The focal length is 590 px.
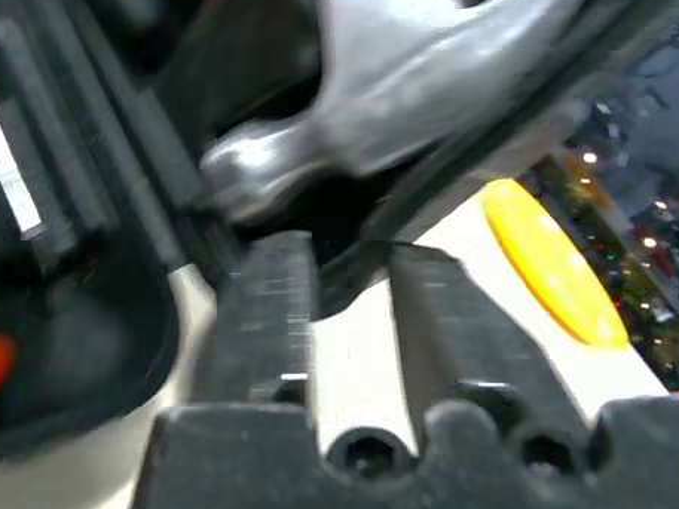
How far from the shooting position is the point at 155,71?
0.145 meters

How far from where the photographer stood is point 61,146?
131 millimetres

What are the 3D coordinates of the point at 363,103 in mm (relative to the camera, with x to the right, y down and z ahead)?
(4, -28, 108)

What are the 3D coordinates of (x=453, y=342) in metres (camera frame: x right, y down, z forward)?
(0.015, 0.011, 0.077)

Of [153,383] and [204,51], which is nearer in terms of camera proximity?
[153,383]

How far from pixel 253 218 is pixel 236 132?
0.78 inches

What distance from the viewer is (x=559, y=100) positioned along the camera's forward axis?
0.103 meters

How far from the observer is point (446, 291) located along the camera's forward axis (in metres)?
0.090

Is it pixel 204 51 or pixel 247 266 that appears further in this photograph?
pixel 204 51

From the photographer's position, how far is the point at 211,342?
79 mm

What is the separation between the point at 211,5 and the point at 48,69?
46 mm

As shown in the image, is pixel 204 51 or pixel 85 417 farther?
pixel 204 51

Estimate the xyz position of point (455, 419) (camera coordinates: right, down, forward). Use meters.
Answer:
(0.011, 0.016, 0.059)

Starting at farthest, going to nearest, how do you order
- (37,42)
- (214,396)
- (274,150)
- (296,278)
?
(37,42) → (274,150) → (296,278) → (214,396)

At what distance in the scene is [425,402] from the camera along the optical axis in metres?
0.077

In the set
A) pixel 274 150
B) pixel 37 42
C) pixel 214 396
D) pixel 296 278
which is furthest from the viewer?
pixel 37 42

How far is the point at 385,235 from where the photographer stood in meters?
0.114

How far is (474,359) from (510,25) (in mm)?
62

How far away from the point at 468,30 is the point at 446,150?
0.021m

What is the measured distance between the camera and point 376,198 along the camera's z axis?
11.9 centimetres

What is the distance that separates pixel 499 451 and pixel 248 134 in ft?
0.278

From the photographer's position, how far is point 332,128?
0.360ft
